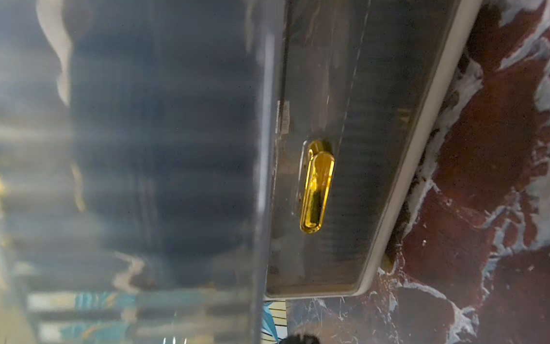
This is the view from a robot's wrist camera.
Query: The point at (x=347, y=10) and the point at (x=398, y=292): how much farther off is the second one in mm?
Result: by 106 mm
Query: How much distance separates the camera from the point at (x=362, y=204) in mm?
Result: Estimated at 182 mm.
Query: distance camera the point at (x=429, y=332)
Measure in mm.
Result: I'd say 185 mm.
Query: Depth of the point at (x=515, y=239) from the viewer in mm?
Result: About 125 mm.
